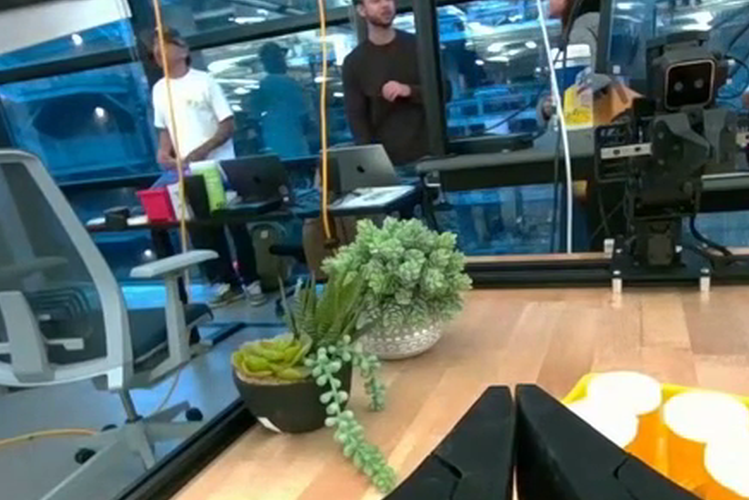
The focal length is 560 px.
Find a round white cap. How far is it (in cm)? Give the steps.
Position in the image: (627, 387)
Edge pixels: (593, 378), (660, 401)
Size in pixels = sqrt((660 - 593)**2 + (401 - 378)**2) = 71 px
Physical size ~ 4.4 cm
Depth = focal length * physical size / size in pixels = 560 * 4.4 / 71 = 34.7 cm
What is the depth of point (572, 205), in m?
1.124
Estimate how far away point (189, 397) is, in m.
2.173
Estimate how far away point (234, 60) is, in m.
3.247
